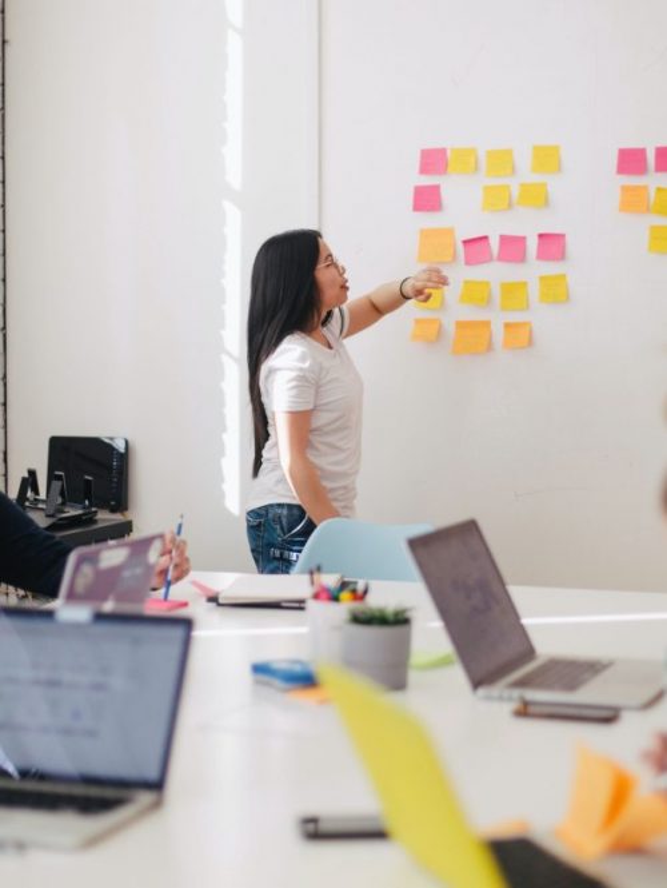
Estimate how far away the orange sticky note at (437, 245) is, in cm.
365.0
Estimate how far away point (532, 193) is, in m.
3.56
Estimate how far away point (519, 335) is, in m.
3.60
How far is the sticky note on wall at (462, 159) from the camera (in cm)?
361.3
